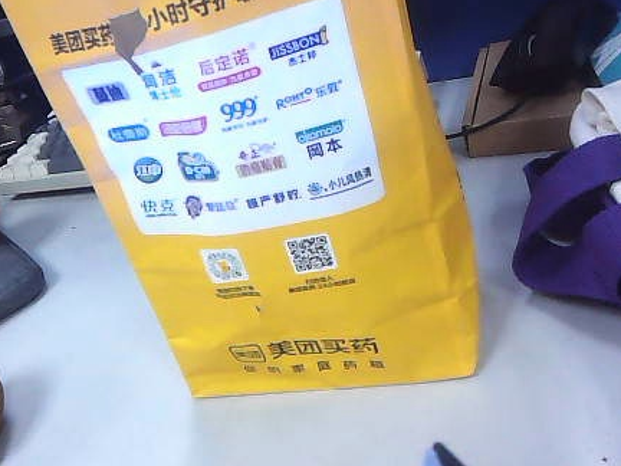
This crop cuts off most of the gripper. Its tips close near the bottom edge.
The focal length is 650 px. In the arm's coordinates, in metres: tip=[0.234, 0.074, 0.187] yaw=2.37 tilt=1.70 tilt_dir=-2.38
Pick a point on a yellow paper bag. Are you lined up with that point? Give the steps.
Yellow paper bag: pixel (204, 7)
Where the gripper would land if lowered straight down: below the image
Offset right in the image ≈ 0.007 m
Offset up in the image ≈ 0.170 m
Image right, in the arm's axes = (cos(yaw), sin(yaw)) = (cos(2.37), sin(2.37)) = (-0.717, 0.697)
Image up, in the arm's axes = (-sin(yaw), cos(yaw)) = (-0.697, -0.717)
Move = offset right × image right + offset up × image up = 0.007 × (-0.717, 0.697) + 0.170 × (-0.697, -0.717) = (-0.124, -0.117) m
New position = tip + move = (0.234, 0.074) + (-0.124, -0.117) = (0.110, -0.043) m
Distance to move = √((-0.124)² + (-0.117)²) = 0.170 m
Lined up (within 0.02 m)? 0.170 ≥ 0.02, so no
